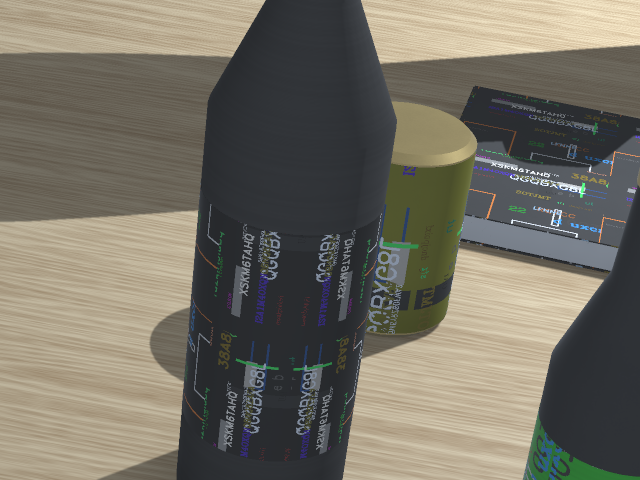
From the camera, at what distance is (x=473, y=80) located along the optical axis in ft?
3.728

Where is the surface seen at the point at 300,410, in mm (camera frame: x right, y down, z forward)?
(-8, 71, 613)

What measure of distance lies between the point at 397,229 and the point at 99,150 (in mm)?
273

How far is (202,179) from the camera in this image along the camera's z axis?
0.593 m

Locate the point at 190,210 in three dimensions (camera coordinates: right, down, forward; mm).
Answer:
(-79, -18, 897)

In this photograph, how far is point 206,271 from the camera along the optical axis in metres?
0.599

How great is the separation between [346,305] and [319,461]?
0.078 metres

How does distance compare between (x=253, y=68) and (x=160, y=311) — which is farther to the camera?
(x=160, y=311)

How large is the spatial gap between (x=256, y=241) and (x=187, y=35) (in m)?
0.602

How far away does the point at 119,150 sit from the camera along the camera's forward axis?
37.73 inches

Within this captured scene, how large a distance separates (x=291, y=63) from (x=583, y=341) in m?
0.149

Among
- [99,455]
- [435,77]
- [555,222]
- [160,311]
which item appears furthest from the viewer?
[435,77]

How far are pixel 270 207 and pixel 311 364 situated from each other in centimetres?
7.5

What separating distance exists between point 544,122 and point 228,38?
271 millimetres

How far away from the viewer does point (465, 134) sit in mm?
772

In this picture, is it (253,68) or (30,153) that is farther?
(30,153)

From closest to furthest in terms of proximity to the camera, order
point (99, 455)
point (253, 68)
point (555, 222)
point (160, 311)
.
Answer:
point (253, 68) → point (99, 455) → point (160, 311) → point (555, 222)

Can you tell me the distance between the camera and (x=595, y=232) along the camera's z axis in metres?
0.891

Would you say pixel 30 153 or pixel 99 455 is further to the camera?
pixel 30 153

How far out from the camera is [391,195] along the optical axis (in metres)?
0.751

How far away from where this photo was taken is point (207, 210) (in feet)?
1.933

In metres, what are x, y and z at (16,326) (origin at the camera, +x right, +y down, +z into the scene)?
(-0.158, 0.045, 0.764)

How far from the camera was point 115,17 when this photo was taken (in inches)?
45.91
